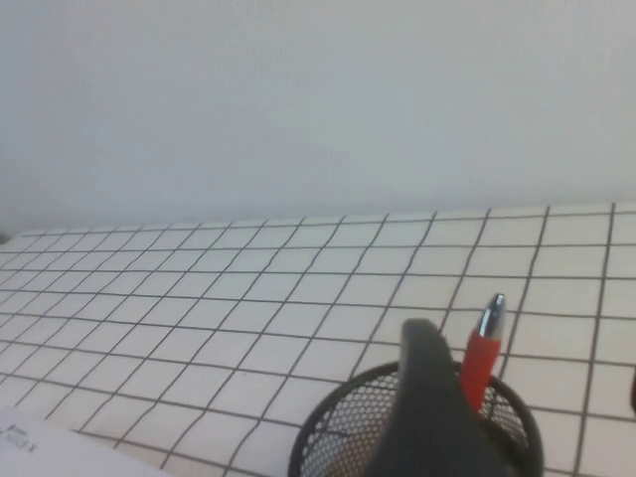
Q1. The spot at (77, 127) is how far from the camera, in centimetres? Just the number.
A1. 70.1

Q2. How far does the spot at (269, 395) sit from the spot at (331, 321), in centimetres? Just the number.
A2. 8.1

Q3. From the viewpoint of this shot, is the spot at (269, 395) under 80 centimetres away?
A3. yes

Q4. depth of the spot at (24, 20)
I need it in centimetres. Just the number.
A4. 63.1

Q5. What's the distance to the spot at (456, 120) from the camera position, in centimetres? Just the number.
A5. 49.6

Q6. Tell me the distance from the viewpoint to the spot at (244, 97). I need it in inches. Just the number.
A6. 22.5

